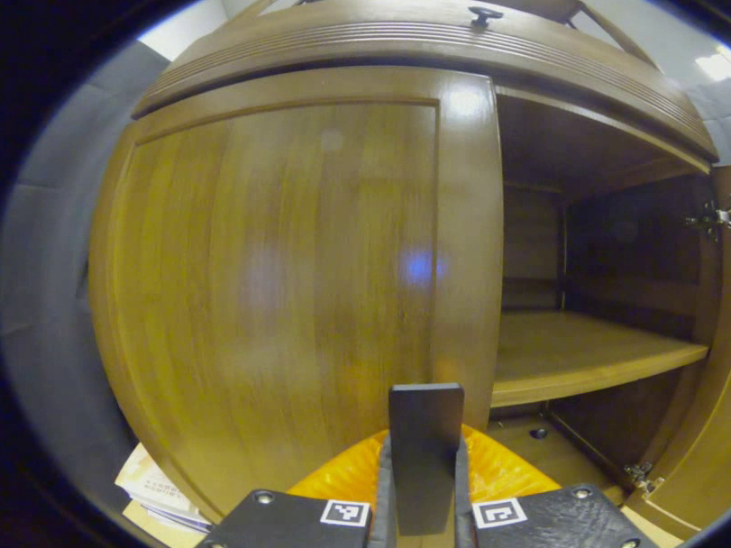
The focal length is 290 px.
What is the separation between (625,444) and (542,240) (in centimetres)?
46.0

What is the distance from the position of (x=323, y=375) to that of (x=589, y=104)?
0.289 meters

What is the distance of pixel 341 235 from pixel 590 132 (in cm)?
22.7

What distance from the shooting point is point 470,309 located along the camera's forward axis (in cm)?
14.0

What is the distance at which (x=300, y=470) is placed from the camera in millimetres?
152

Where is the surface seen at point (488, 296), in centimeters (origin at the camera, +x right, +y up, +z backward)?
(6.3, -1.3, -13.9)

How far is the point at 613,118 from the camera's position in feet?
0.439

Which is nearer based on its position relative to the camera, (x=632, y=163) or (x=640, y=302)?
(x=632, y=163)

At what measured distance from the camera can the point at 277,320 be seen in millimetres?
147

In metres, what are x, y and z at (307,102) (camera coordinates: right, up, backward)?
(-0.040, 0.115, -0.141)

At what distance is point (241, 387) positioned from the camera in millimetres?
150

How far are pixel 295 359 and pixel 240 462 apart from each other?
120 mm

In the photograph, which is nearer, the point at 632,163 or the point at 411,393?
the point at 411,393

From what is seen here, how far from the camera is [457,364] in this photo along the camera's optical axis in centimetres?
14.1

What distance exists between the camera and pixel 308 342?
147mm

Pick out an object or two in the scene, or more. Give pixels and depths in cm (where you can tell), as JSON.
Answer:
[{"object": "wooden shoe cabinet", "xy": [422, 43]}, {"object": "shelf", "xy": [575, 350], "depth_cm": 22.2}]

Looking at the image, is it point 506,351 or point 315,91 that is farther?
point 506,351

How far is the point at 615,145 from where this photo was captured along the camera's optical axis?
16.2cm
